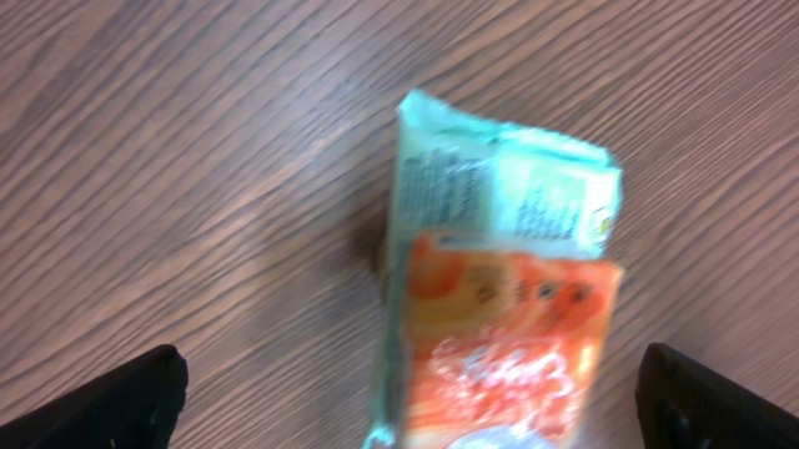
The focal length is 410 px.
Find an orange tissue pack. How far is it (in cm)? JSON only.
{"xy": [508, 309], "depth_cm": 10.6}
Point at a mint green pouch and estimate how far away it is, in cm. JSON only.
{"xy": [503, 181], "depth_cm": 12.2}
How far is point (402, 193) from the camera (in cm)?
13.0
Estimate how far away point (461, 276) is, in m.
0.103
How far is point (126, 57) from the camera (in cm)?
20.9
